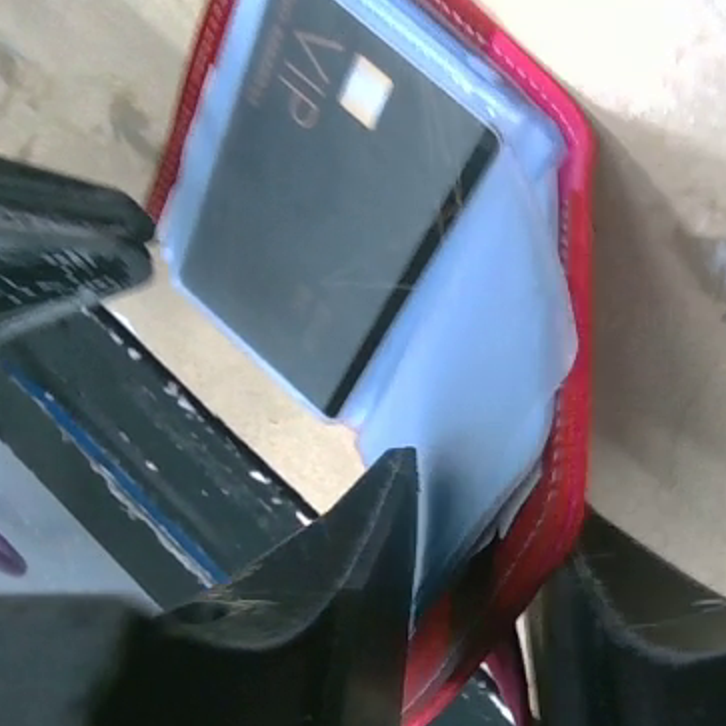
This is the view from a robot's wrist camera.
[request] Ignoring left-right and up-down, how far ahead of the fingers along the gripper's pointing direction is the black card located at (347, 169)?
[reply] Approx. 47 mm.
[request] Please say distance from gripper finger tip until the card holder located at (463, 629).
[reply] Approx. 34 mm.
[request] Lateral offset direction of the black card located at (347, 169) relative to the TCP: left or right?
[reply] Left.
